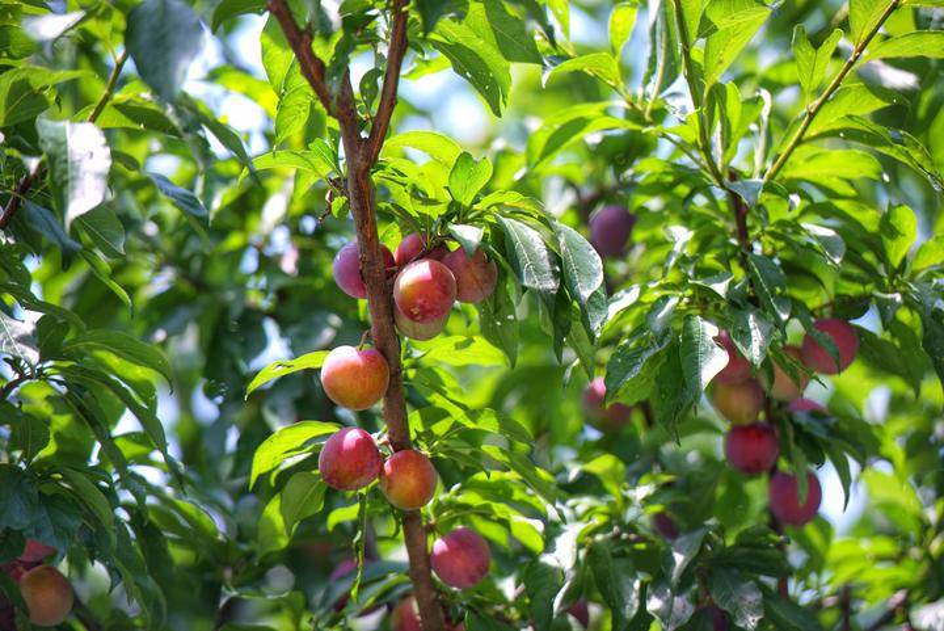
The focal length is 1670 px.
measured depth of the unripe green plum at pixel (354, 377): 1.076 m.
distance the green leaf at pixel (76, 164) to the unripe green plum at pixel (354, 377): 0.228 m.
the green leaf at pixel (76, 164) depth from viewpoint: 0.961 m.
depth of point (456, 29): 1.095 m.
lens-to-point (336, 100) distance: 1.013 m.
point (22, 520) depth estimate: 1.091 m.
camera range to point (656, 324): 1.130 m.
